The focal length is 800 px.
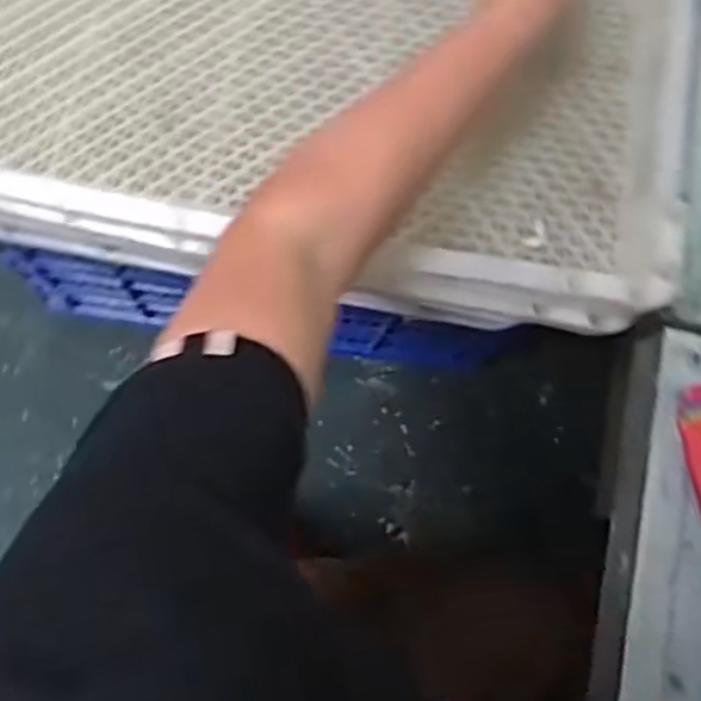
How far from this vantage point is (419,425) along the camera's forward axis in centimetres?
120.9

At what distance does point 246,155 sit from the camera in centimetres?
57.5

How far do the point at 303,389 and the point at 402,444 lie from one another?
881 mm

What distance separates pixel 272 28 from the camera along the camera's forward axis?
589 mm

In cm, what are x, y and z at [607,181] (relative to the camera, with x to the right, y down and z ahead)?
(18.6, -12.8, 60.1)

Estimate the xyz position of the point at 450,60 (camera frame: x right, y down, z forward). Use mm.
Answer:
(57, -170, 453)

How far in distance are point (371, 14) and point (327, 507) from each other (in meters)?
0.760

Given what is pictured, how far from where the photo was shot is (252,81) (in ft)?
1.914

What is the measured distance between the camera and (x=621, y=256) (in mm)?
587

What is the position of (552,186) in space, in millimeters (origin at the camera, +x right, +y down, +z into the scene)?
(145, -124, 595)

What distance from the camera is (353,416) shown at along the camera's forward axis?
3.955 ft

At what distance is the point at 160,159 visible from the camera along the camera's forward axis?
1.870ft

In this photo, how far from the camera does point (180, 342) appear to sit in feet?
1.071

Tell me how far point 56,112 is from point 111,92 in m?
0.045

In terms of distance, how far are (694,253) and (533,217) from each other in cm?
12.3

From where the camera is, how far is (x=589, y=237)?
1.940ft

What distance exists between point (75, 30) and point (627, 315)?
1.514 feet
